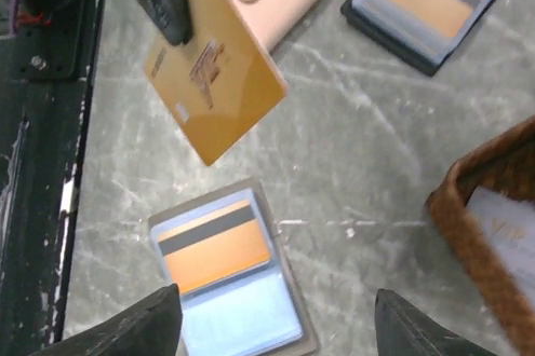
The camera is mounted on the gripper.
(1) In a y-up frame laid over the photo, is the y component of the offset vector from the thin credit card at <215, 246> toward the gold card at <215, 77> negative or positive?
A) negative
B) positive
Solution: B
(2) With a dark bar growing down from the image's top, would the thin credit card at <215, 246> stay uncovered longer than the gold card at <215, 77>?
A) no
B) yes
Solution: B
